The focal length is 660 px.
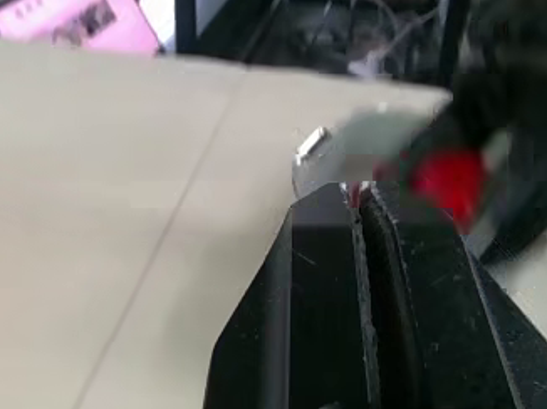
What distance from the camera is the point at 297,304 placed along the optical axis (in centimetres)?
6.7

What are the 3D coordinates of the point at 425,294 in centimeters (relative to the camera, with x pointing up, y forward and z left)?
(-0.9, 6.6, -1.5)

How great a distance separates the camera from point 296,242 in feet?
0.246

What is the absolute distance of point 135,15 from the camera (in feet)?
3.678

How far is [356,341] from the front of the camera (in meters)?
0.063

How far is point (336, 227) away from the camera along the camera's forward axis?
77mm

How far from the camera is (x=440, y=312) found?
65 millimetres

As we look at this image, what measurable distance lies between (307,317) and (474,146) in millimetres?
162

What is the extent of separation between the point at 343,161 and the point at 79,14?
70.3 centimetres

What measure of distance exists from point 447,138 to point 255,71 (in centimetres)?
50.8

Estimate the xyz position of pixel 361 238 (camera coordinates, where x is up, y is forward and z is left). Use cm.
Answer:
(-0.4, 7.6, -1.0)

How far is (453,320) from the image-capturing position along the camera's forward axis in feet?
0.210

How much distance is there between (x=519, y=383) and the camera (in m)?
0.061

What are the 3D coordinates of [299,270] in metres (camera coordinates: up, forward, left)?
(-0.007, 0.071, -0.003)

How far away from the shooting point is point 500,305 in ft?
0.223
